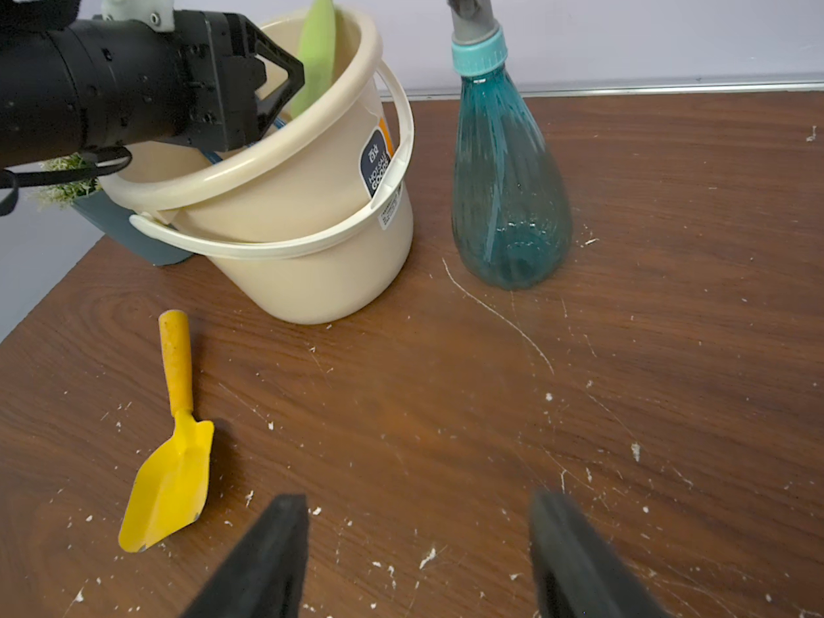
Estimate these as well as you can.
Which side would I find the yellow scoop at [169, 488] on relative to my fingers, left or right? -> Left.
How far ahead of your fingertips is the yellow scoop at [169, 488], counting only the way the gripper faces? -> 17.4 centimetres.
fingertips to the spray bottle at [511, 208], forward component along the tool axis only? -> 23.6 centimetres.
In the left-right direction, how far is the spray bottle at [511, 208] from the fingers? -> Right by 7.8 centimetres.
